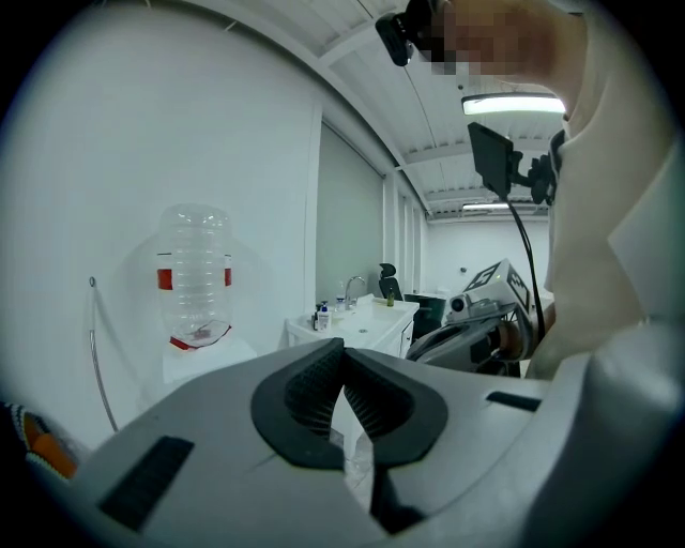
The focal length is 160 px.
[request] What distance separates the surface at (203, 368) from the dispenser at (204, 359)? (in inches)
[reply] 2 in.
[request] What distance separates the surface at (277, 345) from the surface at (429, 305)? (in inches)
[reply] 92 in.
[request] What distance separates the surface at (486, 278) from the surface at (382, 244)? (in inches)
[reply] 91 in.
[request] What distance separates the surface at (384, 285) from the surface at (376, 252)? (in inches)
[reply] 21 in.
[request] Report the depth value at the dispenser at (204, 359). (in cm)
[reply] 37 cm.
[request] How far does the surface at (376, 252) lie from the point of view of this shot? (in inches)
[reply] 87 in.
